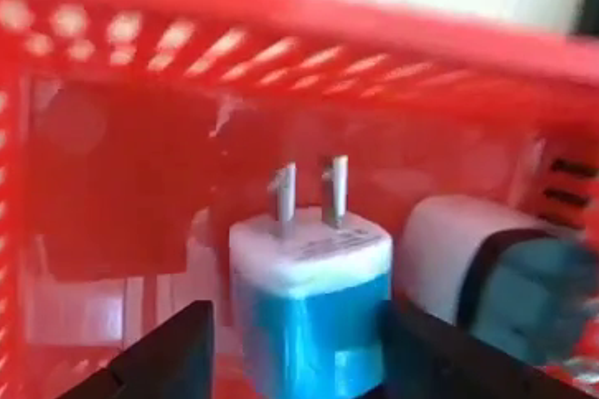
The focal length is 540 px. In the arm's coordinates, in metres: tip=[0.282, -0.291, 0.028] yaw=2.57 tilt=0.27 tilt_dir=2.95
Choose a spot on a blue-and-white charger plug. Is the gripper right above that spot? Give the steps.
Blue-and-white charger plug: at (307, 319)
Spot straight below the gripper: (297, 321)
Offset right in the image ≈ 0.000 m
Offset up in the image ≈ 0.004 m
Image right, in the arm's axes = (cos(yaw), sin(yaw)) = (cos(2.57), sin(2.57)) = (-0.841, 0.541)
Image up, in the arm's axes = (-sin(yaw), cos(yaw)) = (-0.541, -0.841)
Move = offset right · image right + offset up · image up = 0.000 · (-0.841, 0.541) + 0.004 · (-0.541, -0.841) = (-0.002, -0.003) m
Target = tip + move = (0.282, -0.291) + (-0.002, -0.003) = (0.280, -0.294) m
Length of the move = √((-0.002)² + (-0.003)²) = 0.004 m
Lined up (within 0.02 m)? 0.004 < 0.02, so yes
